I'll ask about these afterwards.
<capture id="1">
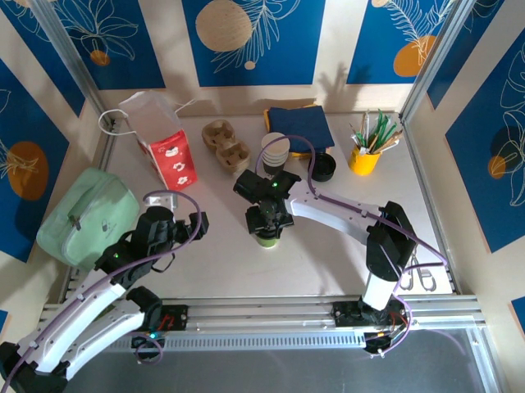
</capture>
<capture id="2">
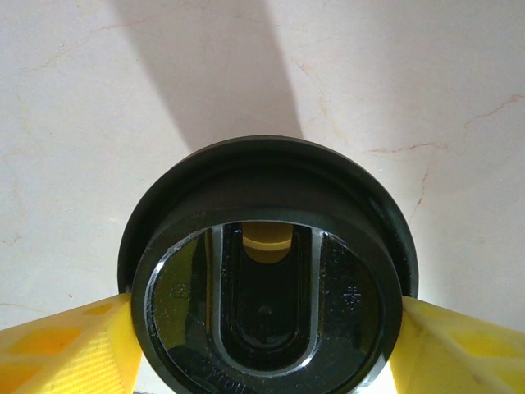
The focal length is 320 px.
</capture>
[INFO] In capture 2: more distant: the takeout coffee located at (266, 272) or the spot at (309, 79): spot at (309, 79)
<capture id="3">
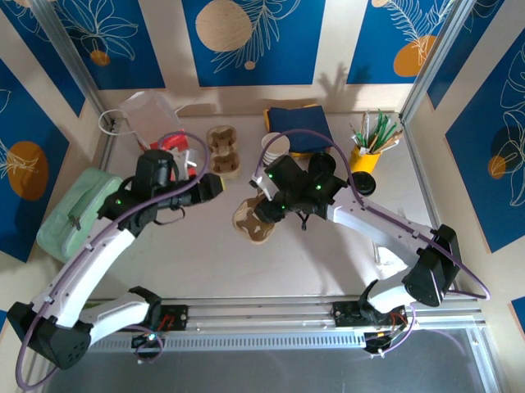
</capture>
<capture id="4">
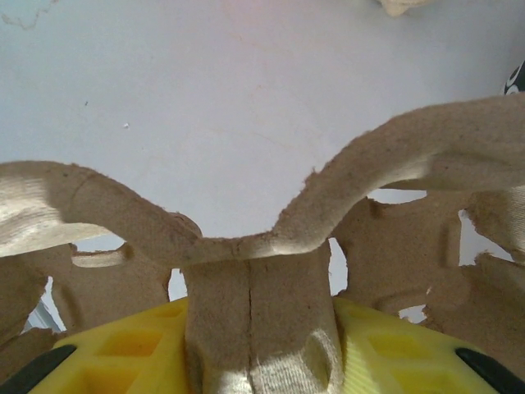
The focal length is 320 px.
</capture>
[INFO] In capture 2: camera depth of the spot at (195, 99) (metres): 0.185
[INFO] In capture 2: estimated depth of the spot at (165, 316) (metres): 0.085
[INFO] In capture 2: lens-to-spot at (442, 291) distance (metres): 0.213
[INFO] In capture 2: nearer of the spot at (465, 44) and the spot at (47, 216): spot at (465, 44)
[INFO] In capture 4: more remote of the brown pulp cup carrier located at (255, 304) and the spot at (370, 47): spot at (370, 47)
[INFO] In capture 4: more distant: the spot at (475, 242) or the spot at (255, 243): spot at (475, 242)
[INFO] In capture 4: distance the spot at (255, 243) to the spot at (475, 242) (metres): 0.258
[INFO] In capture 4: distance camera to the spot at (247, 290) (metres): 0.066
